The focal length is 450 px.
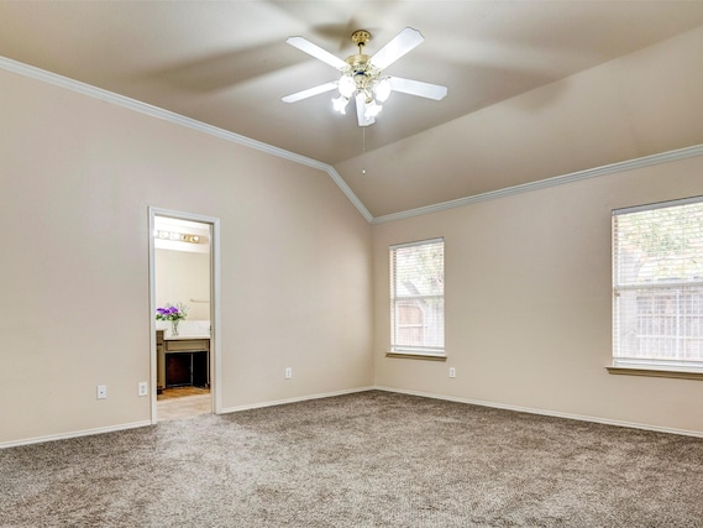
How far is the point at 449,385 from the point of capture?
208 inches

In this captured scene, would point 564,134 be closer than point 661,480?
No

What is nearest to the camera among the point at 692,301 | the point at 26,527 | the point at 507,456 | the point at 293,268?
the point at 26,527

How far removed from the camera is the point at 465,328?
17.0ft

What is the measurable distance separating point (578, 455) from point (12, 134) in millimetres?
4825

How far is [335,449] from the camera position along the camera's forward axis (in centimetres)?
336

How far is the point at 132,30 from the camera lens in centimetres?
302

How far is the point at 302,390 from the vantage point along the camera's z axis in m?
5.27

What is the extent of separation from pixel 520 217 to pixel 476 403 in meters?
2.10

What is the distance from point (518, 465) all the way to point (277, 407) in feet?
8.69

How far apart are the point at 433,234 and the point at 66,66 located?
400 cm

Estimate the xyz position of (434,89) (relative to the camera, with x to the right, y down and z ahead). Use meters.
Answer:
(0.54, -1.14, 2.95)

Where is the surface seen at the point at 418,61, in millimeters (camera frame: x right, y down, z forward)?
(496, -1505, 3353)

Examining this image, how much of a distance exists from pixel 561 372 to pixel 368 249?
2893mm

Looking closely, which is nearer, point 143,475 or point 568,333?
point 143,475

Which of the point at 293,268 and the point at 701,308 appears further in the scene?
the point at 293,268

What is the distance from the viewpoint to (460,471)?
9.44 feet

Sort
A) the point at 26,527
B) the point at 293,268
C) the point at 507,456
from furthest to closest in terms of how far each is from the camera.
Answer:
the point at 293,268
the point at 507,456
the point at 26,527

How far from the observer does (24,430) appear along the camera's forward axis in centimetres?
342

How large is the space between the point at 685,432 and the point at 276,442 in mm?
3317

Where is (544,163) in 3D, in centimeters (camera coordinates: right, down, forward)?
(189, -98, 441)

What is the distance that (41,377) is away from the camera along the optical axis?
3510 millimetres

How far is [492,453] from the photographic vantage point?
10.7 ft
